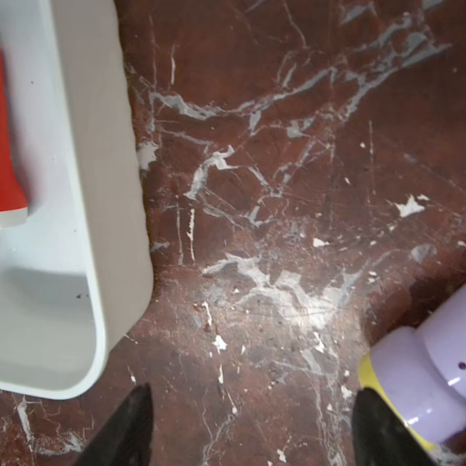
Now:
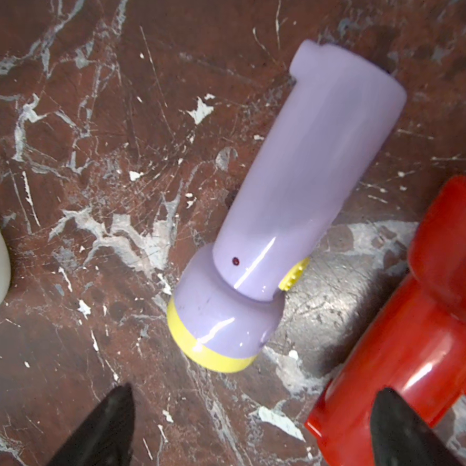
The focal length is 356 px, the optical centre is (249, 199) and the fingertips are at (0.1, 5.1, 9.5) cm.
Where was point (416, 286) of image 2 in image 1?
out of view
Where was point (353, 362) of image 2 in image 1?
out of view
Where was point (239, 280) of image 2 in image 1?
[455, 379]
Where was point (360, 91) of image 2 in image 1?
out of view
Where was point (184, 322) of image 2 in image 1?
[394, 403]
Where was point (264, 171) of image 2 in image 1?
out of view
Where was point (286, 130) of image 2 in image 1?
out of view
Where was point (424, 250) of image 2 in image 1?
out of view
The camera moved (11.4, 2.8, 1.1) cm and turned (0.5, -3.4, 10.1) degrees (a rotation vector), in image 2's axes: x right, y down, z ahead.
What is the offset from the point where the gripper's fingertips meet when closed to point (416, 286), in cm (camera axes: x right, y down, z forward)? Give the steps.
Same point in image 1: out of view, so can't triangulate
Depth by eye ~ 12.7 cm
Right of the camera ~ 6.0 cm
Down from the camera ~ 2.9 cm
Offset = (right, down, depth) - fingertips = (6.0, 2.9, 12.7) - (0.1, 5.1, 9.5) = (5.9, -2.2, 3.2) cm
If I closed now, would that point be between the fingertips? no
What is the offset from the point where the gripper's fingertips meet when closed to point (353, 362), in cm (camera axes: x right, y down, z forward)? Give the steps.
Same point in image 1: out of view, so can't triangulate
Depth by eye ~ 14.5 cm
Right of the camera ~ 4.3 cm
Down from the camera ~ 6.2 cm
Offset = (right, down, depth) - fingertips = (4.3, 6.2, 14.5) - (0.1, 5.1, 9.5) = (4.2, 1.1, 5.0) cm
If I closed now, would that point be between the fingertips? no
